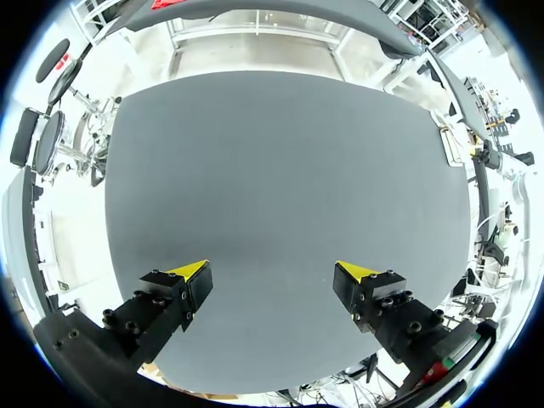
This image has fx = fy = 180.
Prompt: From where the camera is, is the spot at pixel (170, 161) the more distant one compared to the spot at pixel (390, 192)? Yes or no?
Response: no

Prompt: How far is the spot at pixel (174, 206) from the spot at pixel (211, 83)? Use a full sentence.
Response: From the spot at pixel (174, 206) to the spot at pixel (211, 83) it is 24.1cm.

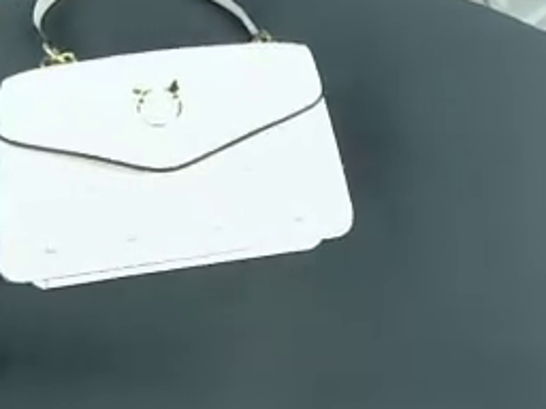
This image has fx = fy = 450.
Prompt: From where the camera is, is the spot at pixel (536, 20) the more distant one compared to the spot at pixel (50, 133)? Yes or no?
Response: yes

Prompt: How far is the spot at pixel (512, 158) from the spot at pixel (242, 331)? Use a full sentence.
Response: From the spot at pixel (512, 158) to the spot at pixel (242, 331) it is 28.9cm.

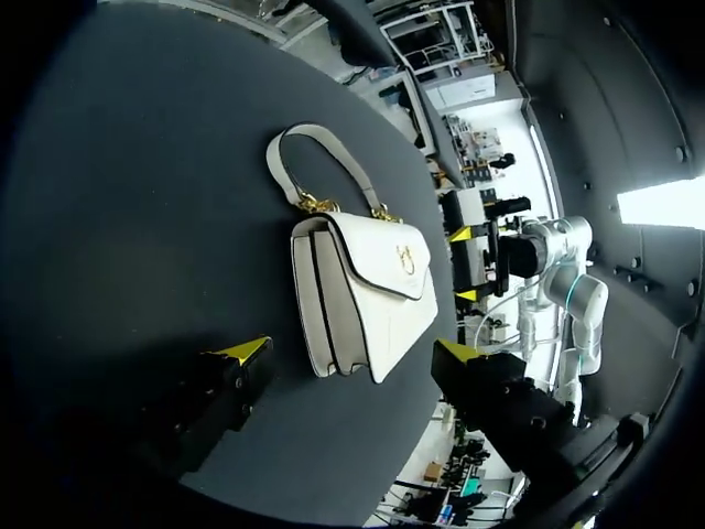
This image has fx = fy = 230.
Prompt: From where the camera is, is the spot at pixel (277, 82) the more distant one compared to the spot at pixel (218, 312)? Yes or no?
Response: yes

Prompt: How far is the spot at pixel (218, 312) from the spot at pixel (392, 416)? Use a full sentence.
Response: From the spot at pixel (218, 312) to the spot at pixel (392, 416) it is 30.5cm.

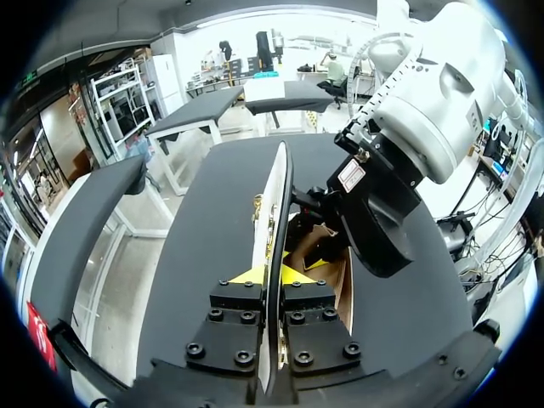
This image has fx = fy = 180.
Prompt: From where the camera is, is the spot at pixel (133, 105) the more distant one compared to the spot at pixel (175, 246)? Yes or no?
Response: yes

Prompt: How far is the spot at pixel (175, 246) from the spot at pixel (117, 177)? Use a full sentence.
Response: From the spot at pixel (175, 246) to the spot at pixel (117, 177) it is 75.4cm.

